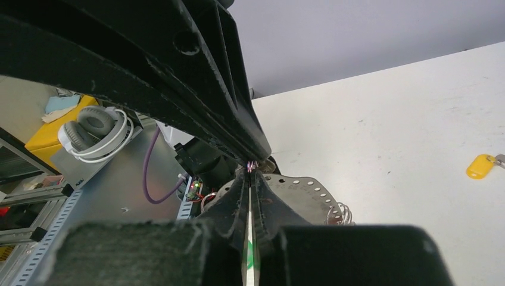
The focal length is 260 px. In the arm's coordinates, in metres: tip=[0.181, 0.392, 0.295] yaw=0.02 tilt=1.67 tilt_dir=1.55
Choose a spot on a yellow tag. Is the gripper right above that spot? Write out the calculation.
Yellow tag: pixel (481, 166)
Spot straight below the gripper: (250, 175)
Gap right in the picture ≈ 0.266 m
Gap up in the picture ≈ 0.156 m
Picture right, in the arm's axes = (cos(yaw), sin(yaw)) = (cos(0.02), sin(0.02)) = (1.000, 0.020)
Picture up, in the arm's axes = (-sin(yaw), cos(yaw)) = (-0.020, 1.000)
Move = gap right × picture right + gap up × picture up = 0.266 × (1.000, 0.020) + 0.156 × (-0.020, 1.000) = (0.263, 0.161) m
New position = tip + move = (0.181, 0.392) + (0.263, 0.161) = (0.444, 0.553) m
Length of the move = √(0.263² + 0.161²) = 0.308 m
Lined up (within 0.02 m)? 0.308 ≥ 0.02, so no
